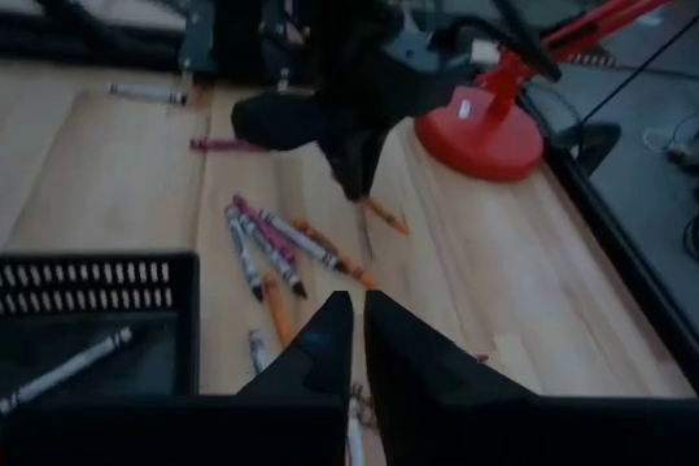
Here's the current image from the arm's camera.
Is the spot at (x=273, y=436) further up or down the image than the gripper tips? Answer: down
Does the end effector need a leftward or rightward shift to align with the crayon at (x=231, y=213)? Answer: left
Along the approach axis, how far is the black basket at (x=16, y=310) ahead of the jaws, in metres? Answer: about 0.138 metres
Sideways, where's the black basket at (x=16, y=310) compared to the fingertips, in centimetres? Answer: left: 20.3 centimetres
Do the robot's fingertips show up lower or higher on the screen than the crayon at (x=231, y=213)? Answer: lower
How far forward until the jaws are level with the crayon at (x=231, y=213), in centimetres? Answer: about 24.5 centimetres
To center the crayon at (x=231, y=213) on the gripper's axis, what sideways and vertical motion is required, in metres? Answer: left: 0.082 metres and down: 0.052 metres
